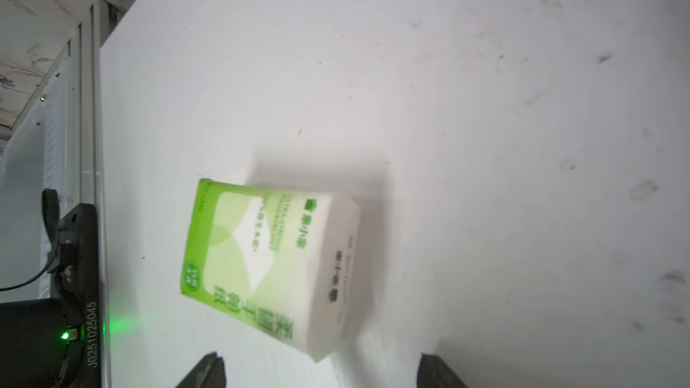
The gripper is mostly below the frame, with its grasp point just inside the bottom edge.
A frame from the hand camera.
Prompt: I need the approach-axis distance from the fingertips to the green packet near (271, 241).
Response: 2.8 centimetres

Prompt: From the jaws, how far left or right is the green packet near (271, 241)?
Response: left: 1.6 centimetres

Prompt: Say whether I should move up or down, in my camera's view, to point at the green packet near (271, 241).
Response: up

